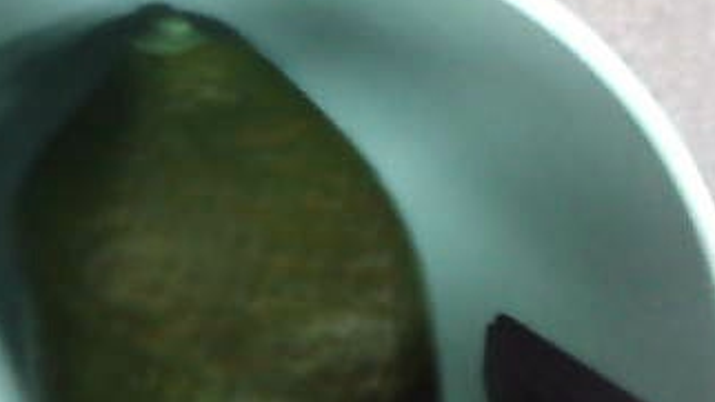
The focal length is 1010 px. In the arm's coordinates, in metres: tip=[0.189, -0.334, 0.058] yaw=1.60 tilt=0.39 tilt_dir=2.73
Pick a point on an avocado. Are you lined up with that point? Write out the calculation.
Avocado: at (234, 332)
Where the gripper would land: (224, 350)
Gap right in the picture ≈ -0.002 m
Gap up in the picture ≈ 0.006 m
Picture right, in the arm's axes = (cos(yaw), sin(yaw)) = (cos(1.60), sin(1.60)) = (-0.029, 1.000)
Picture up, in the arm's axes = (-sin(yaw), cos(yaw)) = (-1.000, -0.029)
Move = gap right × picture right + gap up × picture up = -0.002 × (-0.029, 1.000) + 0.006 × (-1.000, -0.029) = (-0.006, -0.002) m
New position = tip + move = (0.189, -0.334) + (-0.006, -0.002) = (0.183, -0.336) m
Distance to move = √((-0.006)² + (-0.002)²) = 0.006 m
Lined up (within 0.02 m)? 0.006 < 0.02, so yes
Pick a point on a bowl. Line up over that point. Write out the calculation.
Bowl: at (534, 176)
Where the gripper would land: (224, 350)
Gap right in the picture ≈ 0.042 m
Gap up in the picture ≈ 0.021 m
Picture right, in the arm's axes = (cos(yaw), sin(yaw)) = (cos(1.60), sin(1.60)) = (-0.029, 1.000)
Picture up, in the arm's axes = (-sin(yaw), cos(yaw)) = (-1.000, -0.029)
Move = gap right × picture right + gap up × picture up = 0.042 × (-0.029, 1.000) + 0.021 × (-1.000, -0.029) = (-0.022, 0.041) m
New position = tip + move = (0.189, -0.334) + (-0.022, 0.041) = (0.167, -0.293) m
Distance to move = √((-0.022)² + 0.041²) = 0.047 m
Lined up to begin with (within 0.02 m)? 0.047 ≥ 0.02, so no
